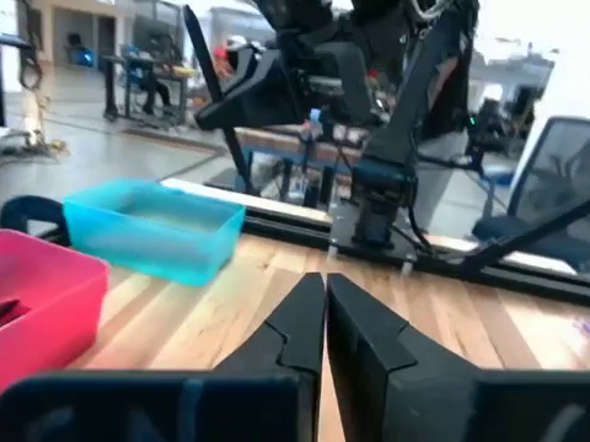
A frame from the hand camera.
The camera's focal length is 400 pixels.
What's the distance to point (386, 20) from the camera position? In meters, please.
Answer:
0.325 meters
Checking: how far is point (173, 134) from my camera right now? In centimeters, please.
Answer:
496.3 centimeters
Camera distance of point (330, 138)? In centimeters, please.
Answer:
159.0 centimeters
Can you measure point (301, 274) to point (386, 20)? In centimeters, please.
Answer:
30.5 centimeters
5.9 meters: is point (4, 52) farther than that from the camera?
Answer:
no
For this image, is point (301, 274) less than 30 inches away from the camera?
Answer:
yes
